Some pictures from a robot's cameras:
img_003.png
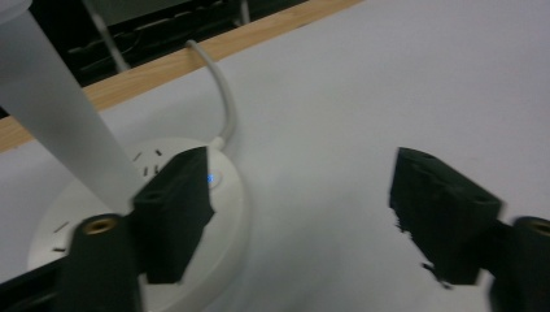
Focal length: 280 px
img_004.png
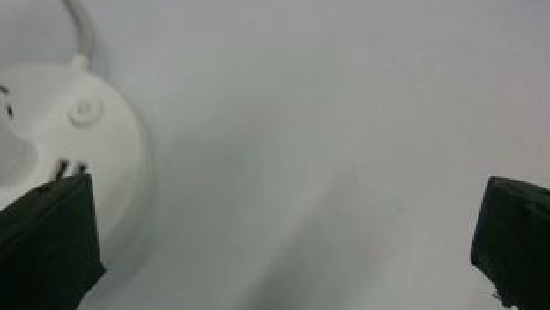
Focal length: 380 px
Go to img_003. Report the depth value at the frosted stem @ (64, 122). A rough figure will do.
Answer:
10 cm.
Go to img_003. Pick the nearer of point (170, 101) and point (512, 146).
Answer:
Point (512, 146).
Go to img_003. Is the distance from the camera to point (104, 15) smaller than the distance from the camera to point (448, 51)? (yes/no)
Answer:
No.
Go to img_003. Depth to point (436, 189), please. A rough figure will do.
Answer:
8 cm.
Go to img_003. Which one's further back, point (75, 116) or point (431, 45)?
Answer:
Point (431, 45).
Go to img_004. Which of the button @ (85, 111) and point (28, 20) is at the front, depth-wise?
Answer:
The button @ (85, 111).
